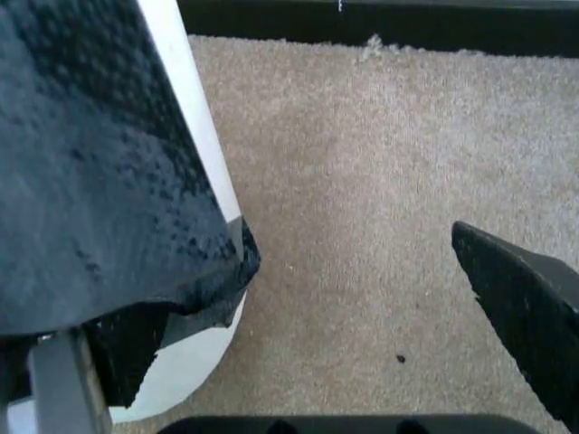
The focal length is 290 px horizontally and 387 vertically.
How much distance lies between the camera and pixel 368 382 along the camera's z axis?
0.260 metres

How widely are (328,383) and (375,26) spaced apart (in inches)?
13.11

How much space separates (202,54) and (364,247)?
32.9 centimetres

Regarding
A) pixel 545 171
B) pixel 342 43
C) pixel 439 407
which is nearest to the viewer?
pixel 439 407

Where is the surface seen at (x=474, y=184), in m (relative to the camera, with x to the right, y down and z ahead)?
(0.203, -0.028, 0.312)

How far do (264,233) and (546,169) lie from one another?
0.305 meters

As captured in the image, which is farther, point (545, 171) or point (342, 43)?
point (342, 43)

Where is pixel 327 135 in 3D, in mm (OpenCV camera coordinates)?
(52, -78, 362)

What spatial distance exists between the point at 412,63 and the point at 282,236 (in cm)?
24.5

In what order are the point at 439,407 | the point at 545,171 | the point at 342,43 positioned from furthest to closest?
the point at 342,43 → the point at 545,171 → the point at 439,407

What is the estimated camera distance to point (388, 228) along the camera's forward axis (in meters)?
0.309

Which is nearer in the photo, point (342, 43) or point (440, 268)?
point (440, 268)

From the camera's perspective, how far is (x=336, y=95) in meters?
0.382

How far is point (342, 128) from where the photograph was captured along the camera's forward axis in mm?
362

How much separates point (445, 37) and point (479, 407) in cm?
32.1

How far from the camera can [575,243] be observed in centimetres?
27.7

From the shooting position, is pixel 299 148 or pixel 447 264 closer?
pixel 447 264

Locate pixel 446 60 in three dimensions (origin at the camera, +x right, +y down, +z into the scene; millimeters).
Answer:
(208, -154, 376)

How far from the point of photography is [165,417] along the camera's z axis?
27.2 centimetres

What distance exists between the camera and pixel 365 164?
13.41 inches

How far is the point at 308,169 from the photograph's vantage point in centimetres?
34.9

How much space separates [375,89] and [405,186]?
0.112 metres

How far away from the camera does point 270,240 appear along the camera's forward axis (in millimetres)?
323
